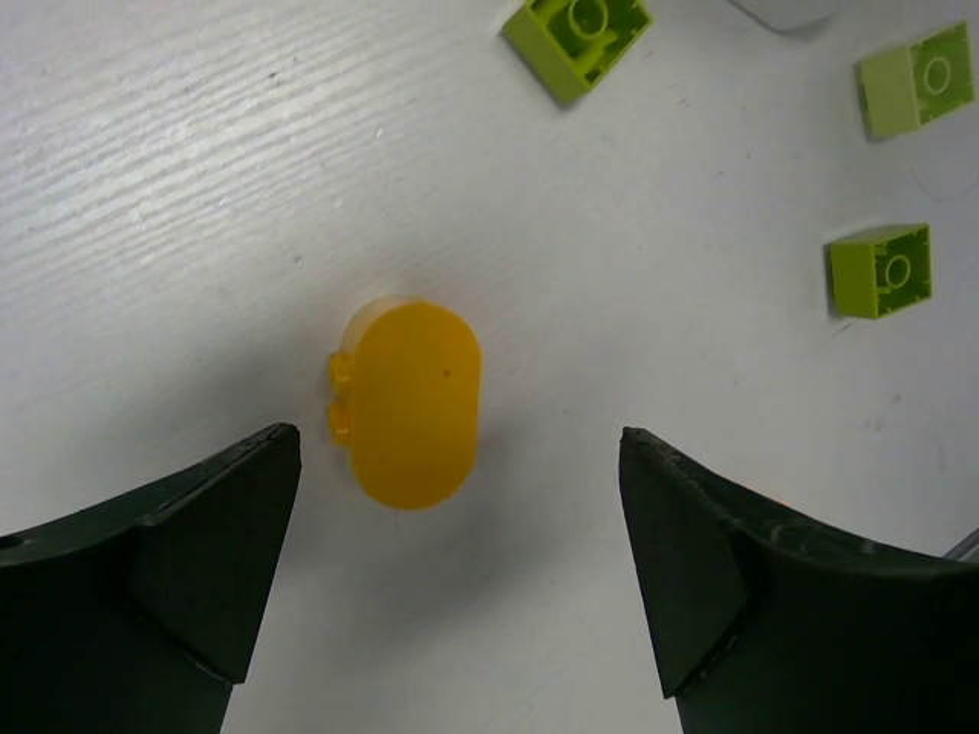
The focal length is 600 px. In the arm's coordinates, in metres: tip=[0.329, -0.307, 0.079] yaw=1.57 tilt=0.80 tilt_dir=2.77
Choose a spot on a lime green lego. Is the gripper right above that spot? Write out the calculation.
Lime green lego: pixel (915, 83)
Going straight down, the gripper lands at: (424, 414)
Offset right in the image ≈ 0.192 m
Offset up in the image ≈ 0.113 m
Image right, in the arm's axes = (cos(yaw), sin(yaw)) = (cos(1.57), sin(1.57)) = (0.001, 1.000)
Image up, in the arm's axes = (-sin(yaw), cos(yaw)) = (-1.000, 0.001)
Move = offset right * image right + offset up * image up = 0.192 * (0.001, 1.000) + 0.113 * (-1.000, 0.001) = (-0.113, 0.192) m
Target = tip + move = (0.329, -0.307) + (-0.113, 0.192) = (0.216, -0.115) m
Distance to move = sqrt((-0.113)^2 + 0.192^2) = 0.223 m
Lined up (within 0.02 m)? 0.223 >= 0.02, so no
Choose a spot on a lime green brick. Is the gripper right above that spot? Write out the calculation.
Lime green brick: pixel (881, 266)
Going straight down, the gripper lands at: (424, 414)
Offset right in the image ≈ 0.192 m
Offset up in the image ≈ 0.045 m
Image right, in the arm's axes = (cos(yaw), sin(yaw)) = (cos(1.57), sin(1.57)) = (0.001, 1.000)
Image up, in the arm's axes = (-sin(yaw), cos(yaw)) = (-1.000, 0.001)
Move = offset right * image right + offset up * image up = 0.192 * (0.001, 1.000) + 0.045 * (-1.000, 0.001) = (-0.045, 0.192) m
Target = tip + move = (0.329, -0.307) + (-0.045, 0.192) = (0.284, -0.115) m
Distance to move = sqrt((-0.045)^2 + 0.192^2) = 0.197 m
Lined up (within 0.02 m)? 0.197 >= 0.02, so no
